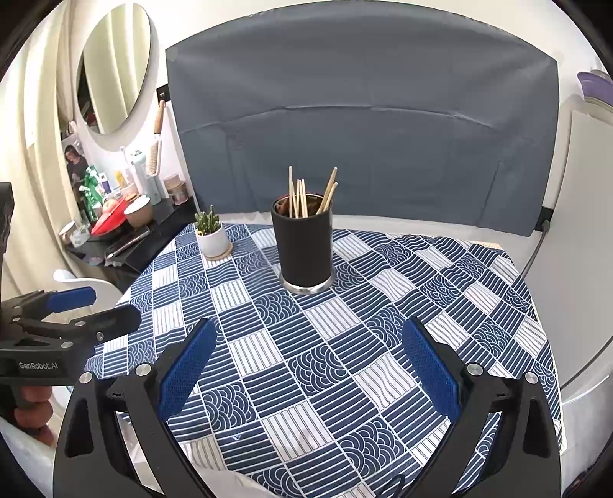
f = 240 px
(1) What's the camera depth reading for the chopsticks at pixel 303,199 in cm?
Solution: 43.7
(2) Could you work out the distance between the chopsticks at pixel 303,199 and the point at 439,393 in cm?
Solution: 40.6
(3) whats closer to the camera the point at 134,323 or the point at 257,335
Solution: point at 134,323
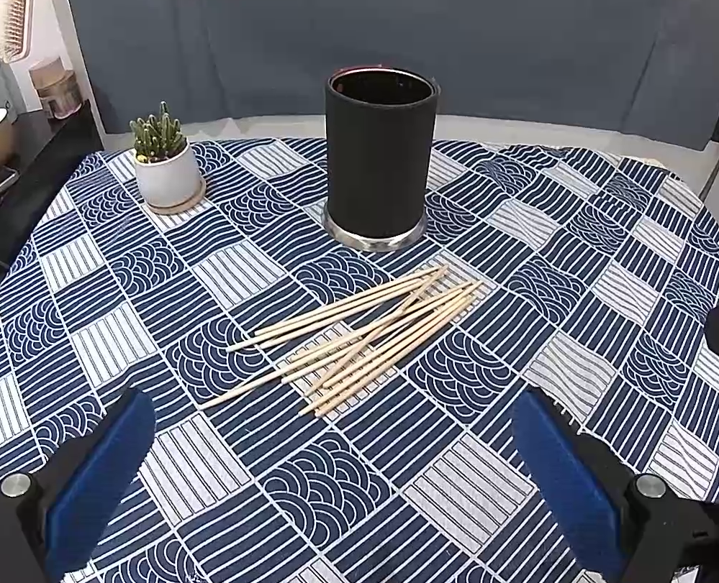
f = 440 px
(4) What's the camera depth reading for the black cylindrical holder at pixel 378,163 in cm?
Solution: 39.3
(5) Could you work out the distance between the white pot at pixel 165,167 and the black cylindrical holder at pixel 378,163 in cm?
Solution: 24.1
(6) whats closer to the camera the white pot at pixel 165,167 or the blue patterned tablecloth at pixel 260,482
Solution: blue patterned tablecloth
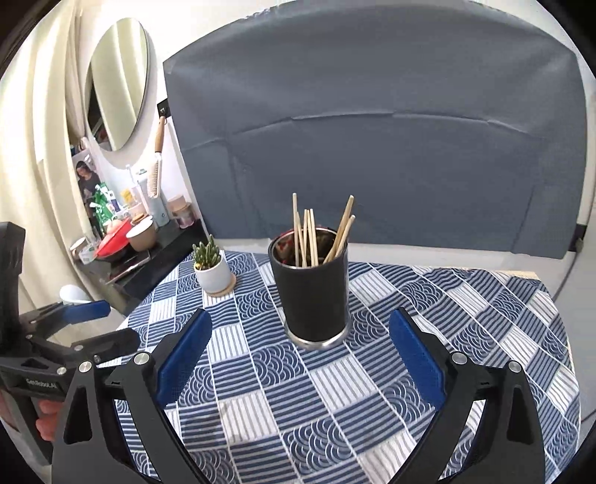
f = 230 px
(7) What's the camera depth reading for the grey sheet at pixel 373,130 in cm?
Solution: 39.7
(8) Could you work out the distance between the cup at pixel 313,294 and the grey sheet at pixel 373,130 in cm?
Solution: 33.9
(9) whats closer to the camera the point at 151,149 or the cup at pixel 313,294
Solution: cup at pixel 313,294
